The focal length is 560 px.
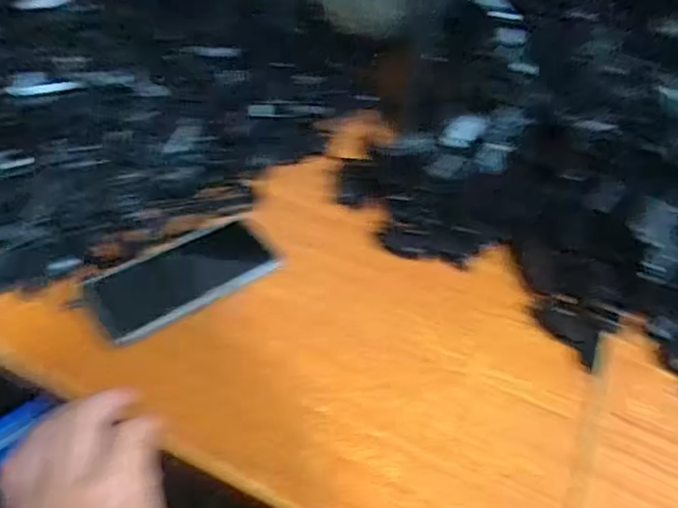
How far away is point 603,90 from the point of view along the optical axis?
1.875 ft

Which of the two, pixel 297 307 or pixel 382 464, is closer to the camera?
pixel 382 464

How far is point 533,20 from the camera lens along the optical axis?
60.0 centimetres

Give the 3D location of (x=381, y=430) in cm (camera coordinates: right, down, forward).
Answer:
(3.2, 13.2, 42.0)

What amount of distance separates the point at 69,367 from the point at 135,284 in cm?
9.4

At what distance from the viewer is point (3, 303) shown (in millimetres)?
470

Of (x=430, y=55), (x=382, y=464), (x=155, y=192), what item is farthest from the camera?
(x=430, y=55)

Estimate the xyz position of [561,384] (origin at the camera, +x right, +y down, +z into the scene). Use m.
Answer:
(0.178, 0.104, 0.448)

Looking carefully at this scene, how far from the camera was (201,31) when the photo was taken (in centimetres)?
65.5

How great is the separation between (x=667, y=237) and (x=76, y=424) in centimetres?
49.4

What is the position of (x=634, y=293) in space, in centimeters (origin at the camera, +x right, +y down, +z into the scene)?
(26.5, 3.5, 50.2)

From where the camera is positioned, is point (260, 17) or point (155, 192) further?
point (260, 17)

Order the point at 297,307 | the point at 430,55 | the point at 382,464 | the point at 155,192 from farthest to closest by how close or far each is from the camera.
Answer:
1. the point at 430,55
2. the point at 155,192
3. the point at 297,307
4. the point at 382,464

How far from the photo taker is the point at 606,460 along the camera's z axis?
1.349 ft

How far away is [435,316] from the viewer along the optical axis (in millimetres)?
490

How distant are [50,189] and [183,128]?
0.146m

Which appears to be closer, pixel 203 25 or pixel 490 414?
pixel 490 414

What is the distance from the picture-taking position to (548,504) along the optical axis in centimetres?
38.4

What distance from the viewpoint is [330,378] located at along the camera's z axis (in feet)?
1.481

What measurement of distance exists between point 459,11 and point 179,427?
0.510 m

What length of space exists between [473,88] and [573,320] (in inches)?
11.14

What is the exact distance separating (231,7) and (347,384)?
48.9cm

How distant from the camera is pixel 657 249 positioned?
49.6 centimetres
